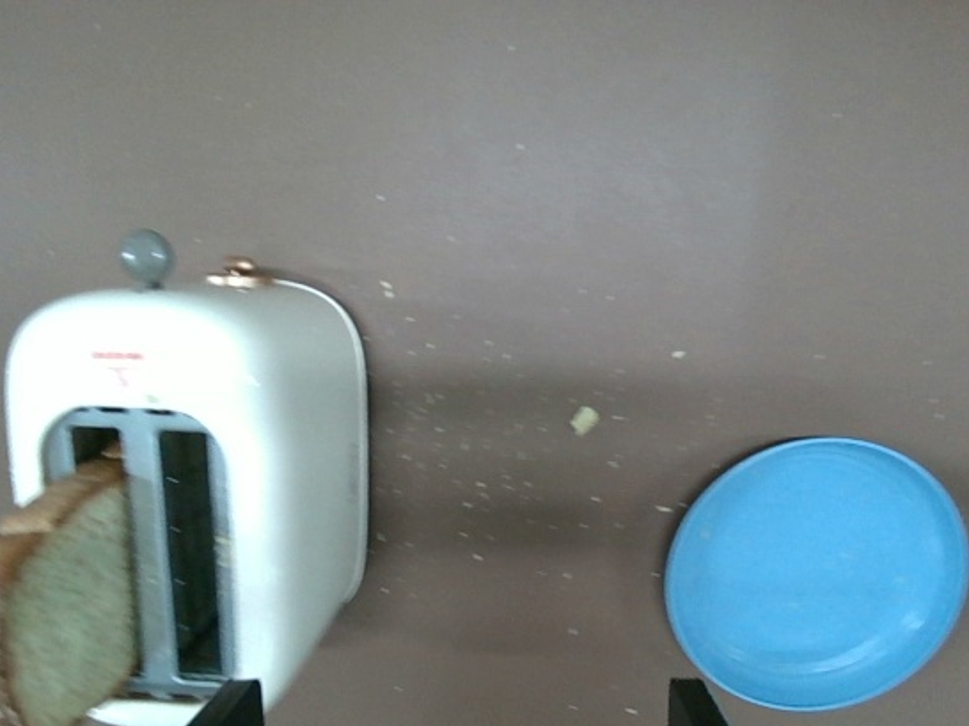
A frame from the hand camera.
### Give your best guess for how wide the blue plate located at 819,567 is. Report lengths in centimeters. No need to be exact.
From the image, the width of the blue plate located at 819,567 is estimated at 20 cm.

